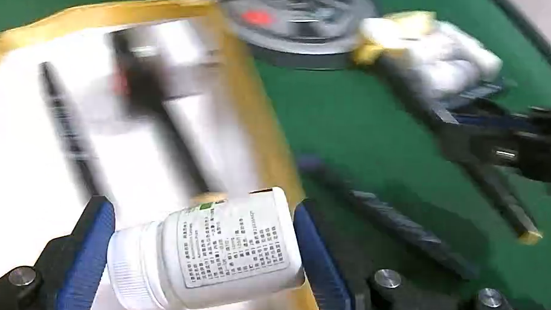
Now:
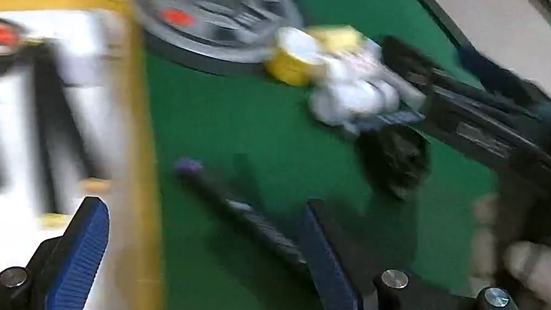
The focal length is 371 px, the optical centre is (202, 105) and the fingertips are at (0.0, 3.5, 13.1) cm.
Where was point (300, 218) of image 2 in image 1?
[422, 202]
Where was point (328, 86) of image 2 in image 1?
[416, 69]
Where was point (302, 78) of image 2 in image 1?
[391, 64]
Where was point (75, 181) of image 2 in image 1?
[194, 194]
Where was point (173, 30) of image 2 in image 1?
[256, 31]
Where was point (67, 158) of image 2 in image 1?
[187, 171]
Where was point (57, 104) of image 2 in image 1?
[165, 118]
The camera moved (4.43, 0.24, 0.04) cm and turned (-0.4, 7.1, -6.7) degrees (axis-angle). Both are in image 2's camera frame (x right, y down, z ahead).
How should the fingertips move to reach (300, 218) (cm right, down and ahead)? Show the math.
Same point in image 1: (422, 202)
Lens distortion: too large to triangulate
Estimated depth ≈ 24.3 cm
Right of the camera ≈ 6.8 cm
Down from the camera ≈ 7.8 cm
From the fingertips = (right, down, depth) − fingertips = (6.8, 7.8, 24.3) − (0.0, 3.5, 13.1) = (6.8, 4.3, 11.2) cm
Between the fingers? no
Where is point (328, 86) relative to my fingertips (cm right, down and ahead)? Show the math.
Same point in image 1: (416, 69)
Lens distortion: too large to triangulate
Estimated depth ≈ 29.5 cm
Right of the camera ≈ 10.4 cm
Down from the camera ≈ -1.6 cm
From the fingertips = (right, down, depth) − fingertips = (10.4, -1.6, 29.5) − (0.0, 3.5, 13.1) = (10.4, -5.1, 16.4) cm
Between the fingers? no
